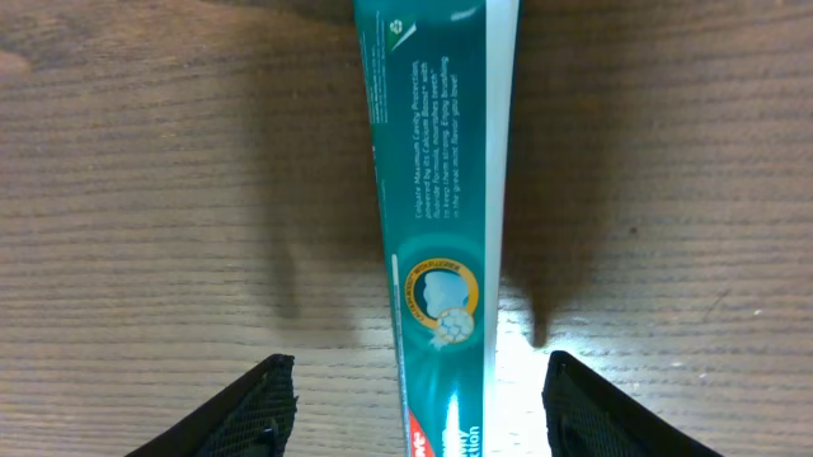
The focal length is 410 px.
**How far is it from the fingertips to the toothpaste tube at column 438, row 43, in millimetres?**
Around 70 mm to the toothpaste tube at column 438, row 43.

